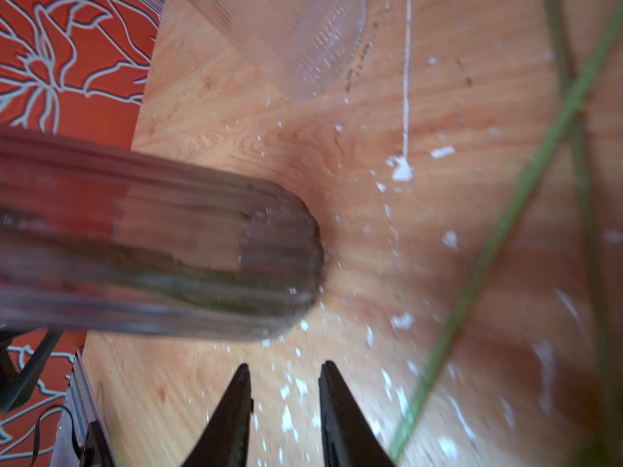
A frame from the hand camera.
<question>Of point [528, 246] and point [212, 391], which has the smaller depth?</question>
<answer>Point [528, 246]</answer>
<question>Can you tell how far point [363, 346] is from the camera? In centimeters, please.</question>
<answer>15.1cm</answer>
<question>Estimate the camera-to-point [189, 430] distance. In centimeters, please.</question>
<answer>23.4cm</answer>
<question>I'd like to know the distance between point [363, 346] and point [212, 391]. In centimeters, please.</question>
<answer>15.4cm</answer>
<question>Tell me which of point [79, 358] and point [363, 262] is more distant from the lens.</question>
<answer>Point [79, 358]</answer>
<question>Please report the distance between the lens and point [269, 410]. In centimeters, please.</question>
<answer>18.3cm</answer>
